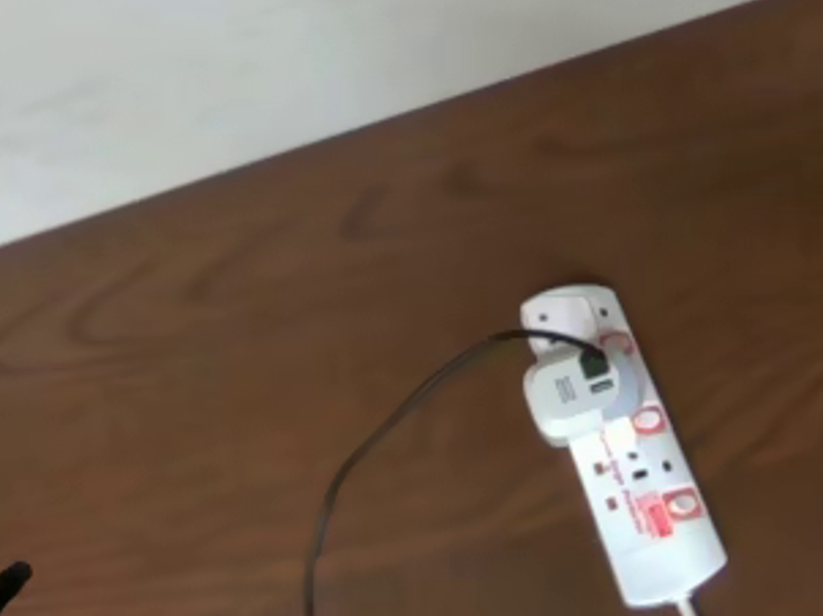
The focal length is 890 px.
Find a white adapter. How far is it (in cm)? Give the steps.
Location: (598, 407)
Endpoints: (547, 291), (682, 604)
Size in the image = sqrt((682 - 547)^2 + (604 - 291)^2) = 341 px
True size: about 21.0 cm
Depth = focal length * true size / size in the image = 890 * 21.0 / 341 = 54.8 cm
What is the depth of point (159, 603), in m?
0.601
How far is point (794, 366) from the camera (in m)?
0.585
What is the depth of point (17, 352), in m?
0.730
